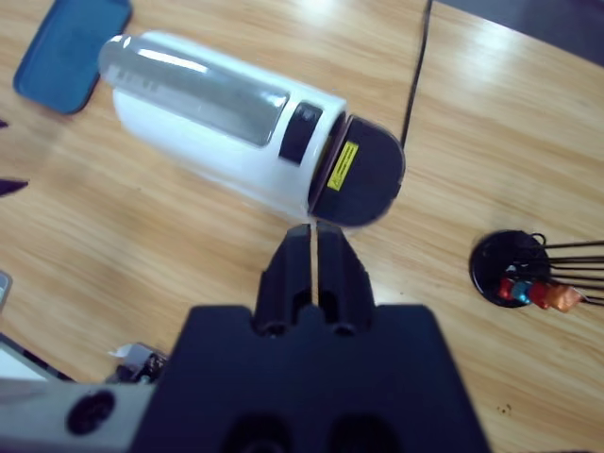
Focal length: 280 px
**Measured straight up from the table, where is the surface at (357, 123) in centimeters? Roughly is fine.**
17 centimeters

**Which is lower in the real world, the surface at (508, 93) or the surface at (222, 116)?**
The surface at (508, 93)

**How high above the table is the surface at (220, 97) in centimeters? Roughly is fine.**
22 centimeters

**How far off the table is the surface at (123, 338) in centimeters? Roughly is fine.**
0 centimeters

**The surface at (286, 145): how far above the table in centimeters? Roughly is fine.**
22 centimeters

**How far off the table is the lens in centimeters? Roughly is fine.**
44 centimeters

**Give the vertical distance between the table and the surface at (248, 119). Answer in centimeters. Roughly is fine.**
22 centimeters

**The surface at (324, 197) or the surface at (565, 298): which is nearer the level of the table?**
The surface at (565, 298)

